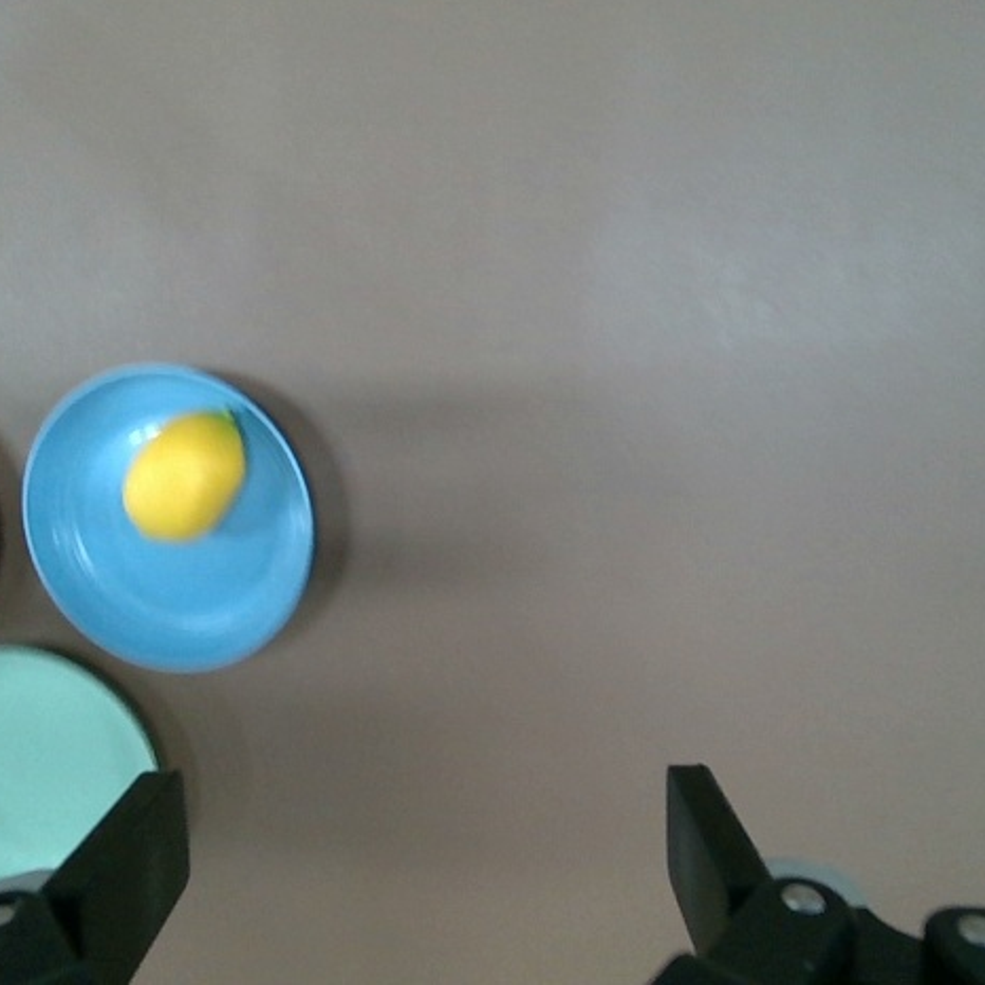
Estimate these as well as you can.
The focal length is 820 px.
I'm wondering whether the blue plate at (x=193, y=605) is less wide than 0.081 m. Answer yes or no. No.
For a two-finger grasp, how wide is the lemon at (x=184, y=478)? 0.070 m.
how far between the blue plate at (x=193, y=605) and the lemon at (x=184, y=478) 0.111 m.
